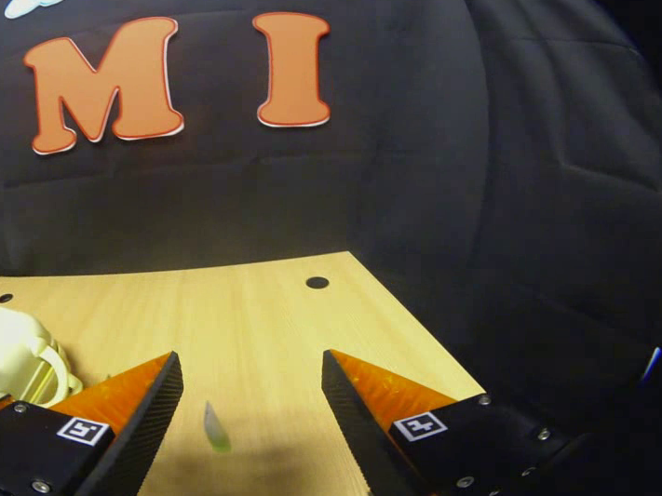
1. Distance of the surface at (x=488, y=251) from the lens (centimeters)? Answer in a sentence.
The distance from the camera to the surface at (x=488, y=251) is 74 centimeters.
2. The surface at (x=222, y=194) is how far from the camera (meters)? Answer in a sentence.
Along the camera's viewing axis, the surface at (x=222, y=194) is 0.63 meters out.
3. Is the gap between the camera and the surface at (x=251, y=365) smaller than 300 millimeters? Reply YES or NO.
NO.
